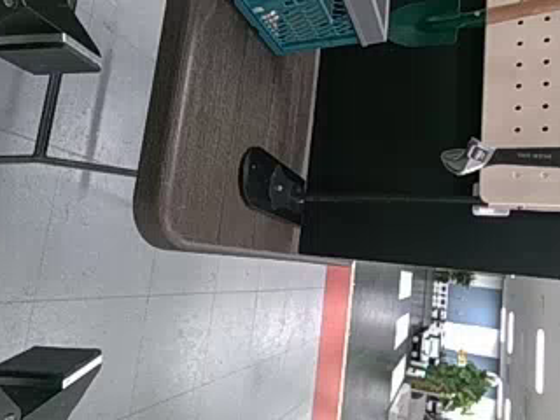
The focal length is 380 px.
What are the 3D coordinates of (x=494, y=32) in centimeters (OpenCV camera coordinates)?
(28.9, -24.0, 50.4)

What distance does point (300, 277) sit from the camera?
245.6 cm

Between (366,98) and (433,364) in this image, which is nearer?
(366,98)

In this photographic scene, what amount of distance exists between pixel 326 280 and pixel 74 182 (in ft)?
7.092

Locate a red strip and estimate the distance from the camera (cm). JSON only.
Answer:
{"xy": [331, 342], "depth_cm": 285.1}

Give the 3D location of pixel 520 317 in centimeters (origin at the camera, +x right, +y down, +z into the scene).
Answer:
(292.4, 131.1, 455.6)

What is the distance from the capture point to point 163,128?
0.348 m

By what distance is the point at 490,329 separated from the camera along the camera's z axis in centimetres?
485.1

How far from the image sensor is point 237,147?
0.441m

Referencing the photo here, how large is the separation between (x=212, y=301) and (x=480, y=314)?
14.775 ft

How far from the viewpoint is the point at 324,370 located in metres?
2.864

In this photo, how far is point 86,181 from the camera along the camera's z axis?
1.082 metres

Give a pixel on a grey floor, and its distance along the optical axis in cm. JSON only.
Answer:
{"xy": [72, 270], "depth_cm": 105.9}

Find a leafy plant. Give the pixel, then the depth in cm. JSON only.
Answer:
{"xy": [455, 387], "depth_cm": 438.2}

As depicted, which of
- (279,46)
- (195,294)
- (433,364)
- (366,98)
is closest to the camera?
(279,46)

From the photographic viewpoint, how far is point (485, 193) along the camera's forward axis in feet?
1.513

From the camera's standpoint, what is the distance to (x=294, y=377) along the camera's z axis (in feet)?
8.038

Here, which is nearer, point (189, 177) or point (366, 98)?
point (189, 177)

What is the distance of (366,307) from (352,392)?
66.8cm

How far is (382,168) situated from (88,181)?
0.878 meters
